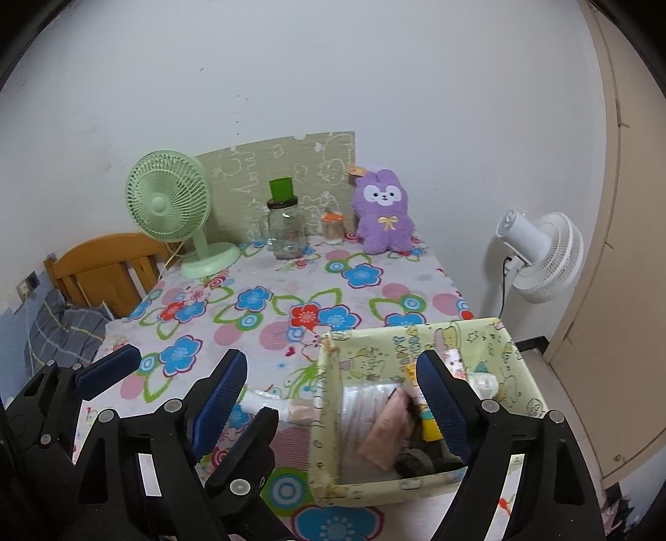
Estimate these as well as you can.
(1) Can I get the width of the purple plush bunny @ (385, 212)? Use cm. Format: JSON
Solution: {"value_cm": 12.8}
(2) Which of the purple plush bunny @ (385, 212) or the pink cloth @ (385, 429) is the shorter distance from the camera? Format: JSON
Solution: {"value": "pink cloth"}
